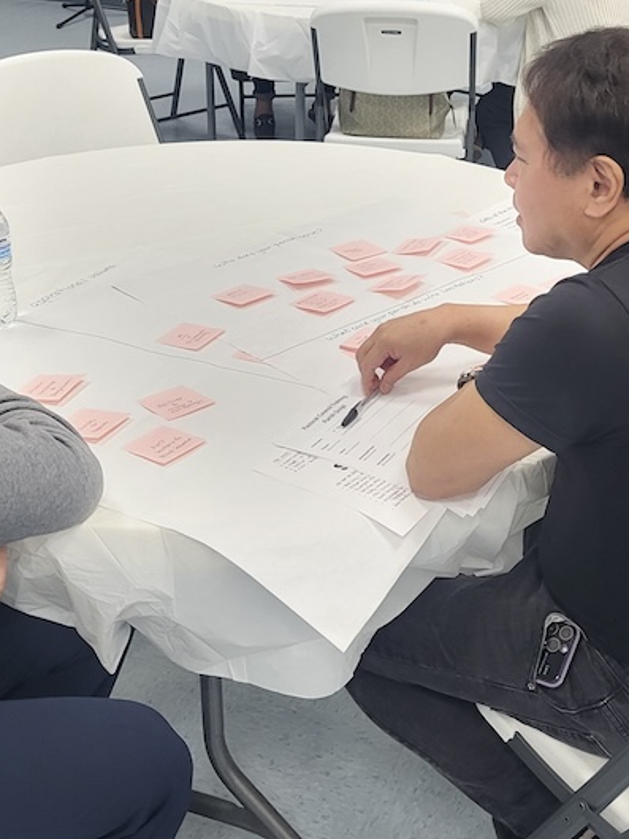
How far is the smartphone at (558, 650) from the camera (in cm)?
125.1
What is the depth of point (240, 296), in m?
1.700
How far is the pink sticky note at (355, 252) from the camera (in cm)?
186.5
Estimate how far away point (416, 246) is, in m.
1.868
